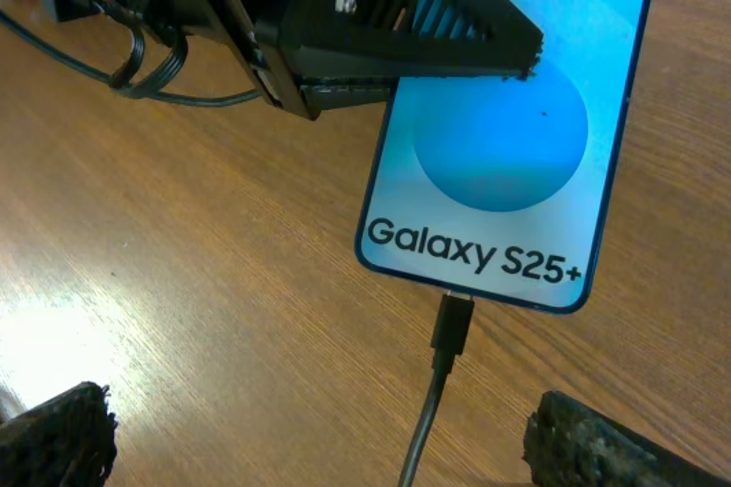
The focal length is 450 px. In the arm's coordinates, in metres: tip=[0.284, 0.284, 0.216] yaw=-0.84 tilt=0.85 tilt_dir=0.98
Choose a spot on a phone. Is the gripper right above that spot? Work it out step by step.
Phone: at (493, 152)
Going straight down, the gripper lands at: (415, 425)
Error right in the picture ≈ 0.046 m
Error up in the picture ≈ 0.080 m
Picture right, in the arm's axes = (cos(yaw), sin(yaw)) = (cos(-0.84), sin(-0.84)) = (0.667, -0.745)
Picture up, in the arm's axes = (-sin(yaw), cos(yaw)) = (0.745, 0.667)
Move = error right × picture right + error up × picture up = 0.046 × (0.667, -0.745) + 0.080 × (0.745, 0.667) = (0.090, 0.019) m
Target = tip + move = (0.284, 0.284) + (0.090, 0.019) = (0.374, 0.303) m
Distance to move = √(0.090² + 0.019²) = 0.092 m
Lined up (within 0.02 m)? 0.092 ≥ 0.02, so no
